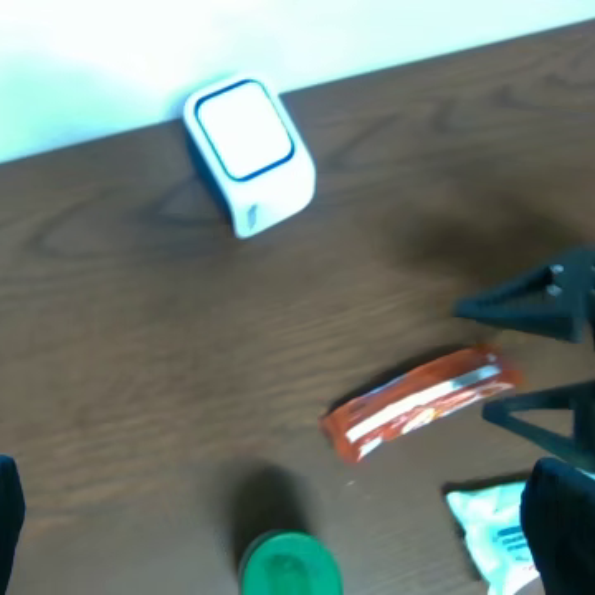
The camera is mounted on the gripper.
In a mirrored copy of the camera image, which side of the red snack packet located at <465, 377> would the white barcode scanner appear on: right or left? Format: JSON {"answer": "right"}
Scanning the image right to left, which of the white barcode scanner or the red snack packet located at <465, 377> would the arm reach last? Format: JSON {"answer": "the white barcode scanner"}
